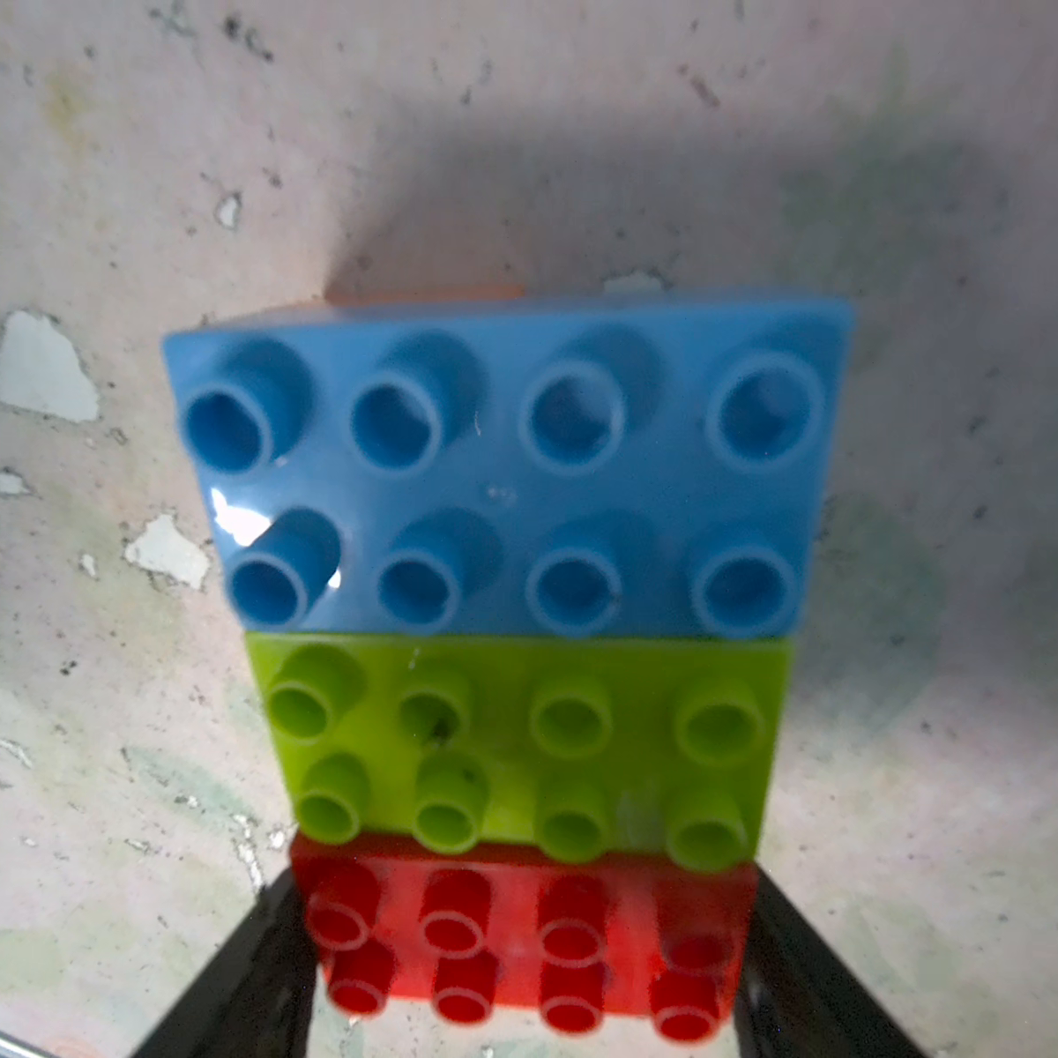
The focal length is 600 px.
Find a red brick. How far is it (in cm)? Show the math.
Pixel: (530, 944)
Edge pixels: (306, 921), (741, 956)
Size in the image = √((741 − 306)² + (956 − 921)²) = 436 px
Actual size ≈ 5.9 cm
Depth = focal length × actual size ÷ size in the image = 600 × 5.9 ÷ 436 = 8.1 cm
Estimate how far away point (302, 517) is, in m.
0.06
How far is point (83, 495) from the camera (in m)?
0.12
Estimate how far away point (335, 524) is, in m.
0.07
